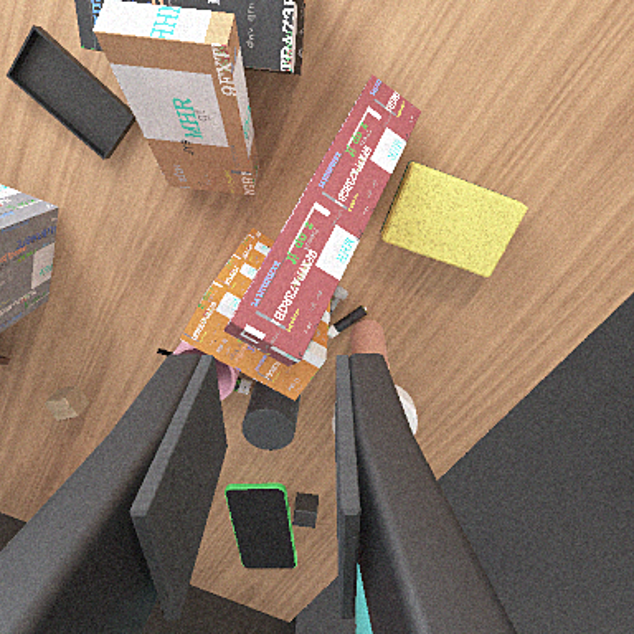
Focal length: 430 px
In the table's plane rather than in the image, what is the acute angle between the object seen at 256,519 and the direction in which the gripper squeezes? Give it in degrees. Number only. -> 86
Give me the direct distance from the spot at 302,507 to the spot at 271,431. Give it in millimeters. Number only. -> 155
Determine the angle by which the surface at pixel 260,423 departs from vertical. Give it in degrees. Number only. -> 90
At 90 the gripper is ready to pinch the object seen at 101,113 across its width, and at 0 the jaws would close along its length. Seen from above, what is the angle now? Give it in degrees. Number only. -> 44
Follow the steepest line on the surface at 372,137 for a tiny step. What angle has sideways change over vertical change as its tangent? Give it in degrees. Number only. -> 43
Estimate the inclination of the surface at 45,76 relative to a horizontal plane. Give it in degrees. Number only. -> 0
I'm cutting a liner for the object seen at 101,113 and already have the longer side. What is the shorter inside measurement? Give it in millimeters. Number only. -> 41
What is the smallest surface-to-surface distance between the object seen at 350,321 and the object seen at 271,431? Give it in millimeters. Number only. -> 68
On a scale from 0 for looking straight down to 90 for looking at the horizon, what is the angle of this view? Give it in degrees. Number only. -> 27
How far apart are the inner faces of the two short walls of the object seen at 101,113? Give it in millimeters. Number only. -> 82
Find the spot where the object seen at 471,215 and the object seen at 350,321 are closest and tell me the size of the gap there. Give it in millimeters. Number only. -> 70
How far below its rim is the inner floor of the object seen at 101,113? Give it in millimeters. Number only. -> 8
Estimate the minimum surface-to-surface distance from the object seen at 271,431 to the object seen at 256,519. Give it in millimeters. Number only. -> 108
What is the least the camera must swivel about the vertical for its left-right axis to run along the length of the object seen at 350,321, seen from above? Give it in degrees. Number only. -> 40
